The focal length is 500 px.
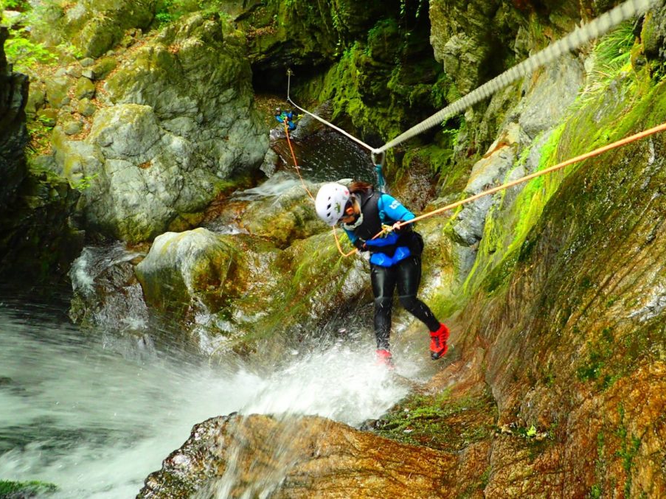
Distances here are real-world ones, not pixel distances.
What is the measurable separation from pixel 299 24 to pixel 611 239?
26.0 m

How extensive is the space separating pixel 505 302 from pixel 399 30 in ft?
45.7

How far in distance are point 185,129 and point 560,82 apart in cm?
1271

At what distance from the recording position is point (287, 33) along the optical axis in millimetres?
26870

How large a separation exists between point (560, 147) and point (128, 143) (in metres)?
13.3

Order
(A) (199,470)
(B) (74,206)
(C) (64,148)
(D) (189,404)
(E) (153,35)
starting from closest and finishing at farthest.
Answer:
1. (A) (199,470)
2. (D) (189,404)
3. (B) (74,206)
4. (C) (64,148)
5. (E) (153,35)

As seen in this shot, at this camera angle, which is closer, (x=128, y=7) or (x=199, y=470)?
(x=199, y=470)

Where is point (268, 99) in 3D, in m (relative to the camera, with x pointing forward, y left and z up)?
(29.20, 3.80, 8.82)

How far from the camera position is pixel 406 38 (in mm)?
16368

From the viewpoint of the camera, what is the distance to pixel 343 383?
6116 millimetres

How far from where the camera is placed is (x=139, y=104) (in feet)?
53.9

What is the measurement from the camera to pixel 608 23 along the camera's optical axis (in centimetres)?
273

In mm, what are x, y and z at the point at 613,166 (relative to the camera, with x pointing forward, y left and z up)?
(3446, -1952, 575)

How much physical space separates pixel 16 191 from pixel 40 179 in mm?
1150

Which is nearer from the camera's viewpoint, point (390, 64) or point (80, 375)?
point (80, 375)

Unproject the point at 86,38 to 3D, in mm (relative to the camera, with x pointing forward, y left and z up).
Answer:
(17178, 8461, 7247)

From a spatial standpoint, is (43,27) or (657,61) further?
(43,27)

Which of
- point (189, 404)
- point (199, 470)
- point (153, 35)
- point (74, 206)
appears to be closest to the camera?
point (199, 470)

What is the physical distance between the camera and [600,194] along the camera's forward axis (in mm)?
3495

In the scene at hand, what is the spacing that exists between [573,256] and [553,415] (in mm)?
1196

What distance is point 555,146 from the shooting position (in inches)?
242

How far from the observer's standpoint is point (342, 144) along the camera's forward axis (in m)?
23.8

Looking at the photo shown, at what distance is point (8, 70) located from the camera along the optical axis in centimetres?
933
